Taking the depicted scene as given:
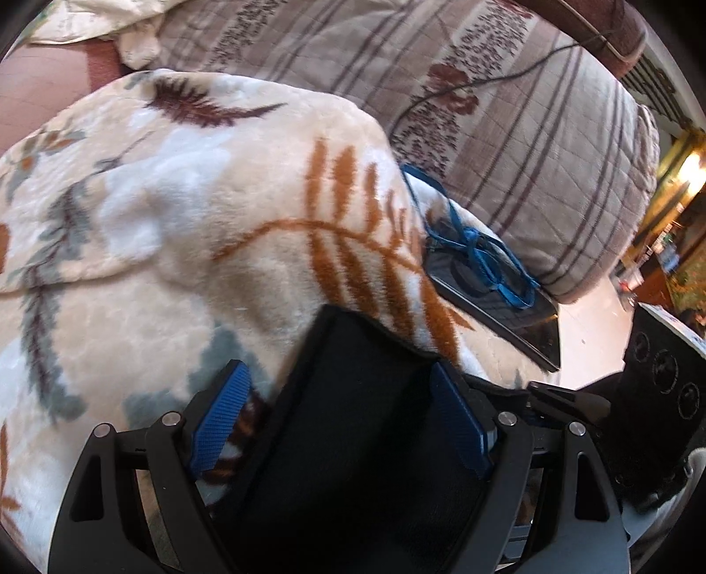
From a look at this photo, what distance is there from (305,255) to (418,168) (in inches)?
6.55

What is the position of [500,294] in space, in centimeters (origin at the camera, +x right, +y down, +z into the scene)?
(12.8, 0.5, 18.8)

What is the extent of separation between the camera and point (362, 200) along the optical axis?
0.121 metres

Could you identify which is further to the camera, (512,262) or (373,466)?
(512,262)

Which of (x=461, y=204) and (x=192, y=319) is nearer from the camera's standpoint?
(x=192, y=319)

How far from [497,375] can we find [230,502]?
172 mm

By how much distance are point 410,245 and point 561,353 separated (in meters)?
0.202

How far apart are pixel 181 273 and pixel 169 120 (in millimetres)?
173

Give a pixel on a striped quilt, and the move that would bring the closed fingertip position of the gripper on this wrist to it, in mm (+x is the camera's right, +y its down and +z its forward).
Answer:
(508,111), offset (154, -196, 42)

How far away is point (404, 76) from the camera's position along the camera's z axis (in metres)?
0.192

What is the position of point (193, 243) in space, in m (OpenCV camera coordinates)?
(-0.063, -0.020, 0.104)

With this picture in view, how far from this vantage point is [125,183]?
0.338 ft

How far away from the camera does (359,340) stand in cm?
11.9

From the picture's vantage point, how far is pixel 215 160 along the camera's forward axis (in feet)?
0.330

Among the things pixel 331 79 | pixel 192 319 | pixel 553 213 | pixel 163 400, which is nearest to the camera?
pixel 163 400

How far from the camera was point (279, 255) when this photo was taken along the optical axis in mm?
106

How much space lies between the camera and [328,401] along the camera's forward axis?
10.9 cm

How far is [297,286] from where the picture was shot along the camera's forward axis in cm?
11.2

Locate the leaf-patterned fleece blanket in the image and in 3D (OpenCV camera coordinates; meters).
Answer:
(177, 221), at (-0.071, -0.029, 0.101)
